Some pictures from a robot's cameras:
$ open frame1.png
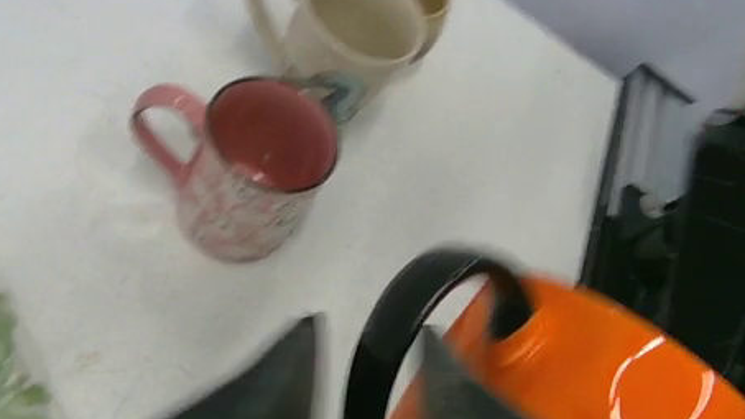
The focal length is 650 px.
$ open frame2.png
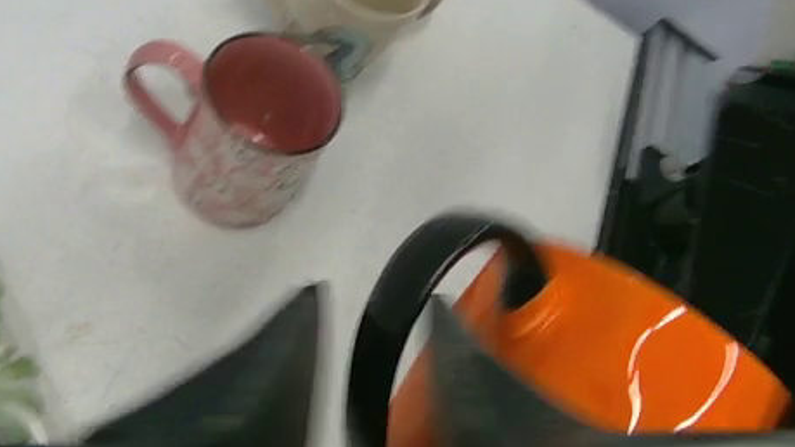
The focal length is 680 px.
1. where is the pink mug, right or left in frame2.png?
left
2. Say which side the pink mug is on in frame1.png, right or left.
left
